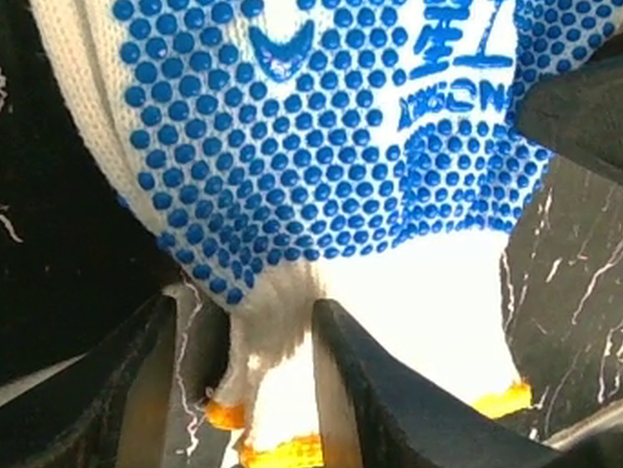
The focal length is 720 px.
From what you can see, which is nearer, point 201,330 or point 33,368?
point 33,368

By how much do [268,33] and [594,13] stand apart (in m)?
0.086

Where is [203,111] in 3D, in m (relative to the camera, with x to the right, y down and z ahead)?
(-0.018, -0.020, 0.114)

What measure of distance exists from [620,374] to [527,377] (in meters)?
0.070

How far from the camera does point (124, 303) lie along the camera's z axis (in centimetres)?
14.4

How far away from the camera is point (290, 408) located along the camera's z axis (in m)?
0.152

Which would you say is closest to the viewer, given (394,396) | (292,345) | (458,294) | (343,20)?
(394,396)

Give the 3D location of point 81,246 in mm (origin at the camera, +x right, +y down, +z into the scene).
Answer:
(-44, 2, 132)

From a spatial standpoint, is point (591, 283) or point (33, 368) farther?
point (591, 283)

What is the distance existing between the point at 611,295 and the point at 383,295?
5.94 inches

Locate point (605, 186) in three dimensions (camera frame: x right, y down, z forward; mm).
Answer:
(92, -15, 233)

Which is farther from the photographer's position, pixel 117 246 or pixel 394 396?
pixel 117 246

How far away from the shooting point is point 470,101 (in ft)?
0.498

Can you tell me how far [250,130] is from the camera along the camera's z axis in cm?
11.9

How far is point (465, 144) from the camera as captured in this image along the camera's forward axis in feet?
0.506

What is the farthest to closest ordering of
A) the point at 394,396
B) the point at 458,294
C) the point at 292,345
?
the point at 458,294 > the point at 292,345 > the point at 394,396

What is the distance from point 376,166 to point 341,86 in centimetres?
1.7

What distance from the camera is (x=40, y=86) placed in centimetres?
11.4

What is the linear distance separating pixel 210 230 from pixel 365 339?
32mm

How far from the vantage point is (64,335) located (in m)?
0.138

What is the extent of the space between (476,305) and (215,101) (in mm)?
86

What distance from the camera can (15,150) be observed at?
0.380 feet

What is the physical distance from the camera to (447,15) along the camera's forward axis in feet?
0.437
